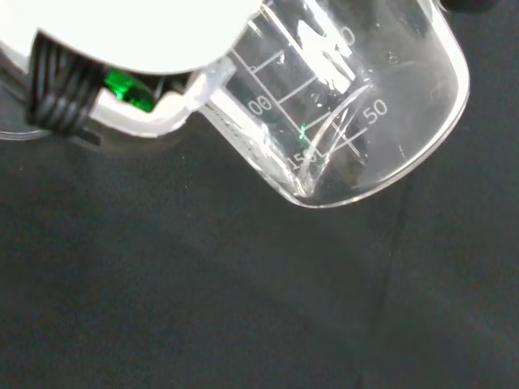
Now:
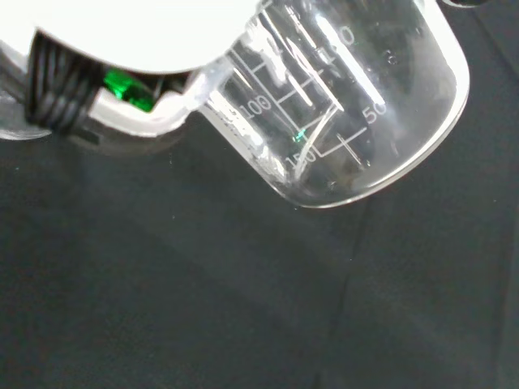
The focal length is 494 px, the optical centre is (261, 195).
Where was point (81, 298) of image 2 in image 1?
[93, 300]
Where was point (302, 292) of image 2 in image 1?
[335, 289]
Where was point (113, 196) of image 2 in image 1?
[122, 193]
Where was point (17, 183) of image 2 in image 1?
[21, 183]
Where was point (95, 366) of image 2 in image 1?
[110, 371]
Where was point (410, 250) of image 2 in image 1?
[458, 242]
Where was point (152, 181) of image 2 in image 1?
[163, 176]
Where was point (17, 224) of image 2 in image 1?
[22, 224]
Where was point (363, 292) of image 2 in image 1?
[406, 289]
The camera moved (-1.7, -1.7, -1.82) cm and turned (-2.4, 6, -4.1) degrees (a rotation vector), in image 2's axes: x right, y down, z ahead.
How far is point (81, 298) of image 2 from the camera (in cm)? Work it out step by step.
In image 1: (93, 300)
Lens distortion: small
Without the rotation = (93, 300) rotated by (2.4, -6, 4.1) degrees = (28, 268)
Disparity in x = 28 − 81 = -53 px
Pixels from centre = 28 − 261 = -233 px
Depth = (focal length × move right − pixels from centre × move ahead) ÷ disparity = (494 × (-1.7) − (-233) × (-1.82)) ÷ (-53) = (-839.8 − 424.06) ÷ (-53) = -1263.86 ÷ (-53) = 23.8 cm
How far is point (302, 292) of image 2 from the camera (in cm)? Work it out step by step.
In image 1: (335, 289)
Lens distortion: small
Without the rotation = (335, 289) rotated by (2.4, -6, 4.1) degrees = (276, 270)
Disparity in x = 276 − 302 = -26 px
Pixels from centre = 276 − 261 = 15 px
Depth = (focal length × move right − pixels from centre × move ahead) ÷ disparity = (494 × (-1.7) − 15 × (-1.82)) ÷ (-26) = (-839.8 − (-27.3)) ÷ (-26) = -812.5 ÷ (-26) = 31.2 cm
